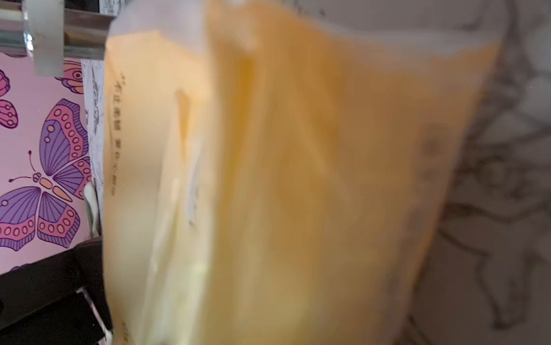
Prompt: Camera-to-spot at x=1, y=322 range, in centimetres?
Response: 10.0 cm

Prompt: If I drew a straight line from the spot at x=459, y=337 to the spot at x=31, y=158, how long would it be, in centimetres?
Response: 67.0 cm

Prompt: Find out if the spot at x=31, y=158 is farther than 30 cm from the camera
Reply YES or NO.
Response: YES

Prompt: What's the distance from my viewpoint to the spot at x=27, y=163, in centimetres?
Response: 52.1 cm

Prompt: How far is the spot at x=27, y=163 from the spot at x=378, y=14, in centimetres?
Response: 65.2 cm

